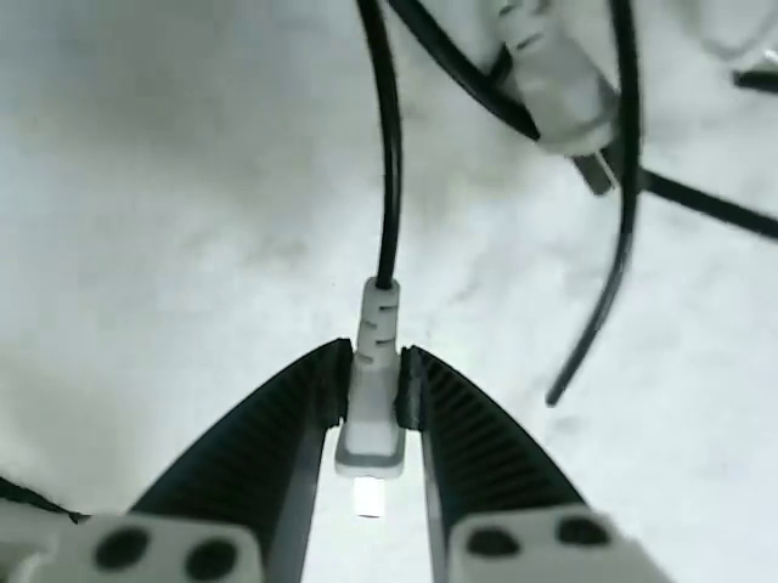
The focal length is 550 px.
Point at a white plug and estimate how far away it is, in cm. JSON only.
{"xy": [371, 442], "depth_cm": 12.6}
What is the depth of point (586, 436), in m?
0.183
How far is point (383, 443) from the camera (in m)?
0.126
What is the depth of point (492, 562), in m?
0.071
